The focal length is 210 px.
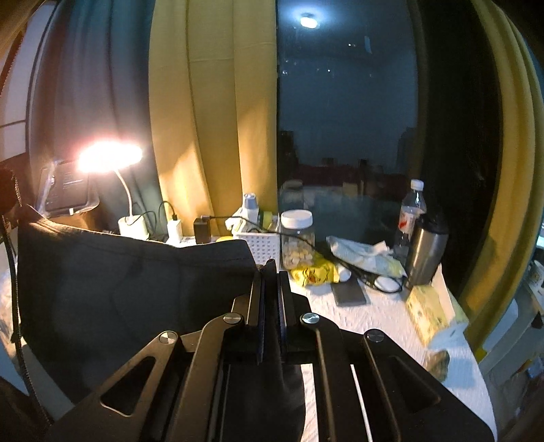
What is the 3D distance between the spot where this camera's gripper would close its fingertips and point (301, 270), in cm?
31.3

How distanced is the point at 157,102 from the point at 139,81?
10.1 cm

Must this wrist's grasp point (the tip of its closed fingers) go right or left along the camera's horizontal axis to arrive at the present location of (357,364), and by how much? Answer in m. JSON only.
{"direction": "right", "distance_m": 0.030}

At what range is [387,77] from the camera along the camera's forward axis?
51.0 centimetres

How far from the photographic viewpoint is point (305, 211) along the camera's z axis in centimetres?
44.0

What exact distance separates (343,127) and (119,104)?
2.128 ft

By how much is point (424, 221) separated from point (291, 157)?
15.67 inches

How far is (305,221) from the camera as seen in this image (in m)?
0.410

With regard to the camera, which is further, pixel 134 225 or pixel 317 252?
pixel 134 225

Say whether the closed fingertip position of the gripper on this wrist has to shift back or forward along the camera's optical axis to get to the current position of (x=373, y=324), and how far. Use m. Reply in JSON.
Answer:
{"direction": "forward", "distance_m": 0.185}

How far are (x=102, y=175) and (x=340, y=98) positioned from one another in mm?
774

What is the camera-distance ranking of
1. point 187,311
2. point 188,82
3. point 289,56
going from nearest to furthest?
point 187,311, point 188,82, point 289,56

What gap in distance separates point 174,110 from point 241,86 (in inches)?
6.45

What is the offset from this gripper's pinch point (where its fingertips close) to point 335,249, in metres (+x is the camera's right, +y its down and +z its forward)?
(0.126, 0.017, 0.266)

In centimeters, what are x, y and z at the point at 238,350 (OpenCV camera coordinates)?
(-1.1, 4.4, 6.2)

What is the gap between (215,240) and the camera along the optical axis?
0.556 m

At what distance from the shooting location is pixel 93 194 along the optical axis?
45.8 cm

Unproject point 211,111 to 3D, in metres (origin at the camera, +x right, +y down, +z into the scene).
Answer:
(-0.136, -0.257, 0.427)

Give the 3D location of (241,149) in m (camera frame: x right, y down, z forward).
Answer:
(-0.061, -0.156, 0.430)

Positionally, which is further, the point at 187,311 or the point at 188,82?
the point at 188,82

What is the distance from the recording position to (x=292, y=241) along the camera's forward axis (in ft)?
1.384

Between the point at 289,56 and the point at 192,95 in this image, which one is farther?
the point at 289,56

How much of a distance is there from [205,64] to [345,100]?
1.375 ft

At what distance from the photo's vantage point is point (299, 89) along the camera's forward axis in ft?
1.670

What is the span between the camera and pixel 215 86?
1.322 ft

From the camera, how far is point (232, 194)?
53.4cm

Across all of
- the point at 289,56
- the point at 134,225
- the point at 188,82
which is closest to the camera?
the point at 188,82
